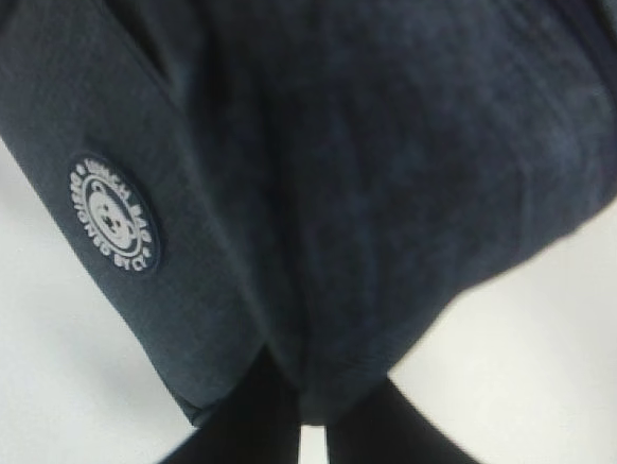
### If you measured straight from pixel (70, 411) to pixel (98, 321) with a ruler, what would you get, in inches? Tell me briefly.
Best guess: 1.5 inches.

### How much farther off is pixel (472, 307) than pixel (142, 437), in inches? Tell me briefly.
1.8 inches, approximately.

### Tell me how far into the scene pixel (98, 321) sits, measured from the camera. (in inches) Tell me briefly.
Maybe 9.4 inches.

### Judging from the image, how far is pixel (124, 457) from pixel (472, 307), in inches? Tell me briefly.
Approximately 7.3 inches.

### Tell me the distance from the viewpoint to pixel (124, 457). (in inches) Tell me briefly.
I'd estimate 9.2 inches.

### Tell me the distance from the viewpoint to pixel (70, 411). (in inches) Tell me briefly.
Approximately 9.1 inches.

